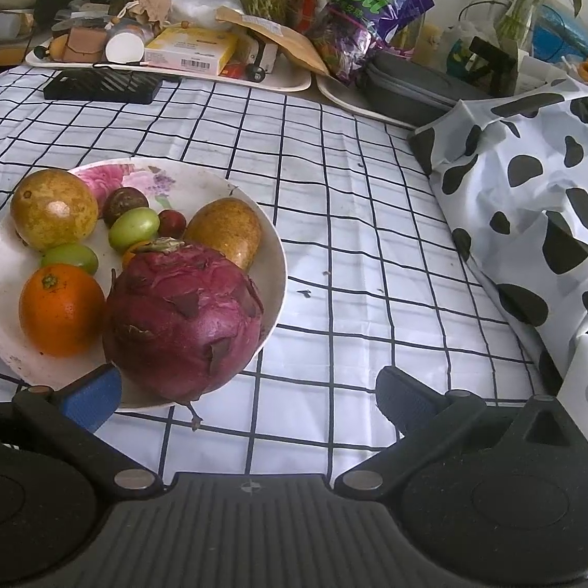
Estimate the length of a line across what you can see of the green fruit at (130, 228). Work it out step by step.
True span ≈ 3.7 cm
Edge pixels: (108, 238), (158, 216)
Span in the image = √((158 - 108)² + (238 - 216)²) = 55 px
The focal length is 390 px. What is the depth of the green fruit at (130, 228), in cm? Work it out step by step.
Depth = focal length · true span / span in the image = 390 · 3.7 / 55 = 26.2 cm
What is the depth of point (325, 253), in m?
0.303
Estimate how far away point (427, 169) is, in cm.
41.2
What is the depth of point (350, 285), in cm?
28.6
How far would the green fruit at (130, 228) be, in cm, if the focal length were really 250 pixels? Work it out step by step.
Depth = focal length · true span / span in the image = 250 · 3.7 / 55 = 16.8 cm
